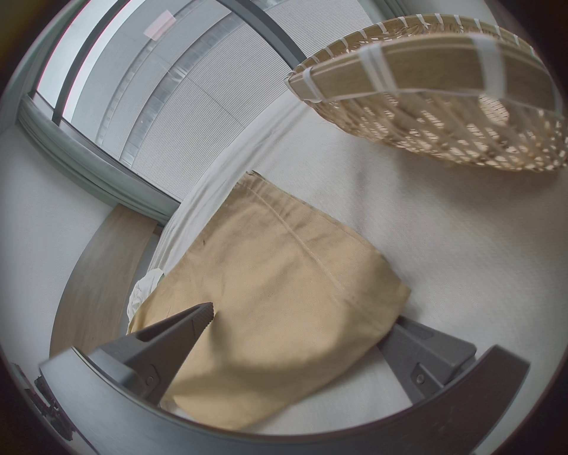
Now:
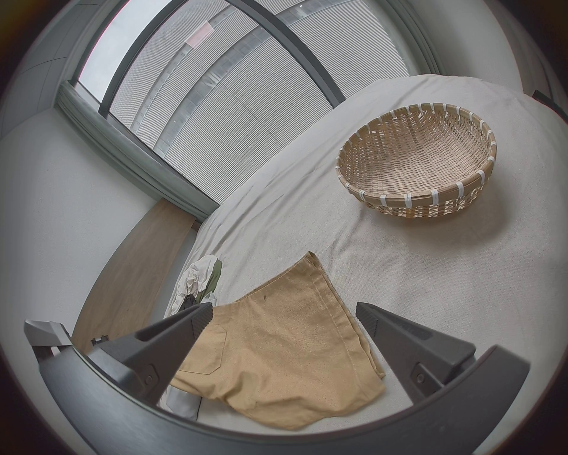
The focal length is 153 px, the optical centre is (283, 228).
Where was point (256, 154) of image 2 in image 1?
[216, 141]
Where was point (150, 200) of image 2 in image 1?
[106, 208]
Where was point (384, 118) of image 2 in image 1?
[368, 32]
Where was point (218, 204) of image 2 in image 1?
[179, 203]
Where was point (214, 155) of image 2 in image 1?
[169, 148]
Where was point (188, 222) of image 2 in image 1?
[148, 227]
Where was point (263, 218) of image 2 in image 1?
[204, 214]
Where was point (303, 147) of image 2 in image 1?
[263, 119]
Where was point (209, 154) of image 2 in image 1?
[163, 147]
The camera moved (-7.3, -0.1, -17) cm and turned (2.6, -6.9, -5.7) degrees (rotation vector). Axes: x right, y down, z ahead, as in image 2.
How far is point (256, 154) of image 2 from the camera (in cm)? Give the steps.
Match in image 1: (216, 141)
Lens distortion: too large to triangulate
Depth ~ 118.0 cm
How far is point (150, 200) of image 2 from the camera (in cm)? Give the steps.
Match in image 1: (106, 208)
Lens distortion: too large to triangulate
Depth ~ 115.2 cm
